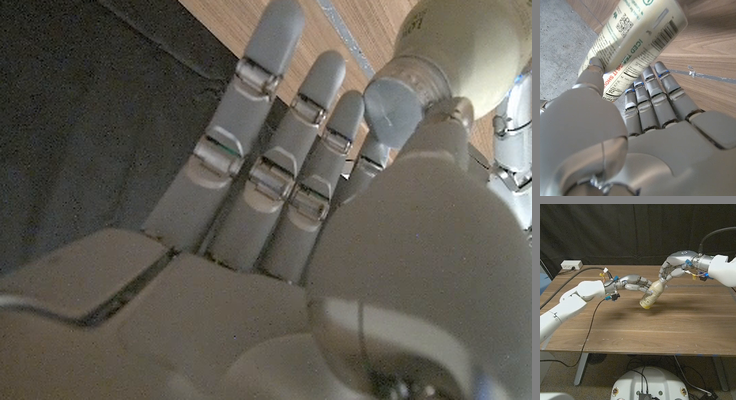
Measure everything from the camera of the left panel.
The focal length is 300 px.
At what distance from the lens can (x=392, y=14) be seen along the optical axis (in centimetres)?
37.9

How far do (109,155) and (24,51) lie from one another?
14.8 cm

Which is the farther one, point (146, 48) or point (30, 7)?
point (146, 48)

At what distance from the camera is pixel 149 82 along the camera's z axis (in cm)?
52.5

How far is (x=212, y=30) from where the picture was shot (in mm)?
572

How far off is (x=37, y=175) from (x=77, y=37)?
0.19 metres

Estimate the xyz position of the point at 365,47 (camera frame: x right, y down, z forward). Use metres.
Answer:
(0.157, -0.219, 0.458)

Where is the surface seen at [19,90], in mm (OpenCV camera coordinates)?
(-314, -130, 444)

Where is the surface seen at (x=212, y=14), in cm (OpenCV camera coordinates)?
(-8.5, -29.0, 53.7)

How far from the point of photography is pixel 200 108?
58.0cm

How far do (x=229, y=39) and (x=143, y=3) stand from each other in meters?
0.14

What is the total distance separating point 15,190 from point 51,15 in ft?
0.72

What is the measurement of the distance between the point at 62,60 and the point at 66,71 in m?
0.01

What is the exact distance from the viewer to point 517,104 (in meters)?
0.17

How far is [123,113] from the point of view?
1.675ft

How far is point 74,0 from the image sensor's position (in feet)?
1.51

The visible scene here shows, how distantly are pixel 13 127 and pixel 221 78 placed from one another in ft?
1.03

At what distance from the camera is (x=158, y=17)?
52.1 centimetres

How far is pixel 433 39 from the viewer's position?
0.423 feet
